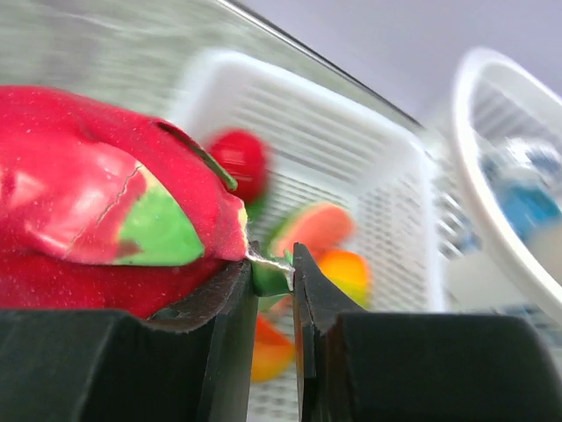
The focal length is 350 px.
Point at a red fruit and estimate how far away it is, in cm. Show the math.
Position in the image: (239, 149)
Edge pixels: (227, 131), (263, 191)
Span in the image = sqrt((263 - 227)^2 + (191 - 131)^2) = 70 px
True span: about 6.7 cm
Distance from the camera = focal length * true span / span in the image = 350 * 6.7 / 70 = 33.5 cm
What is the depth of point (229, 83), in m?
0.34
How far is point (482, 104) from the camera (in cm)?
49.9
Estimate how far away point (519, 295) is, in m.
0.33
